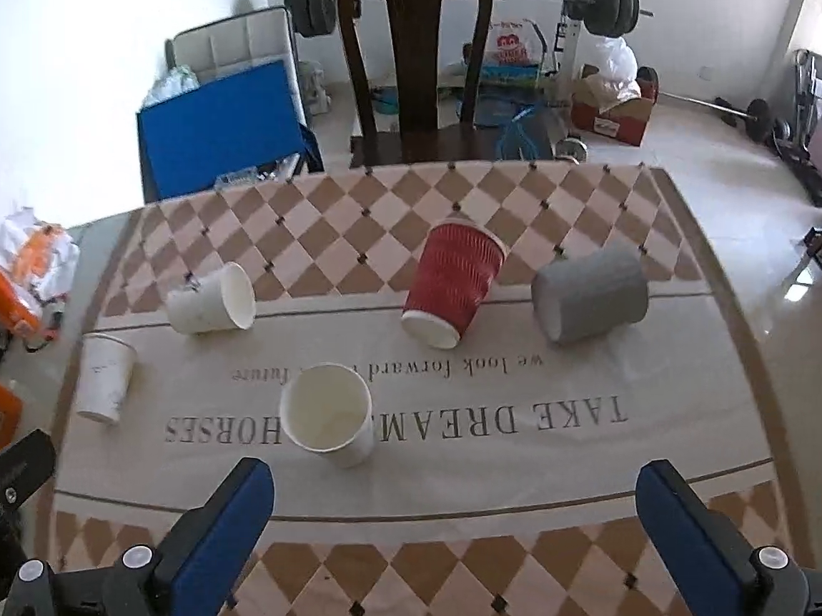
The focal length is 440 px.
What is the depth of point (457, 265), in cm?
42.1
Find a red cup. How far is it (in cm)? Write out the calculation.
Location: (462, 256)
Edges: (417, 337), (478, 226)
Size in pixels = √((478 − 417)² + (337 − 226)²) = 127 px
Real size ≈ 12.7 cm
Distance = focal length × real size ÷ size in pixels = 440 × 12.7 ÷ 127 = 44.0 cm
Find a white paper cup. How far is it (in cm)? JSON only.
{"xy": [216, 301], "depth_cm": 41.0}
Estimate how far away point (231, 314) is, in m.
0.42
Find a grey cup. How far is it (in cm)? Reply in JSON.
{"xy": [593, 294], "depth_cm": 40.3}
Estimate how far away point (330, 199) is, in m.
0.57
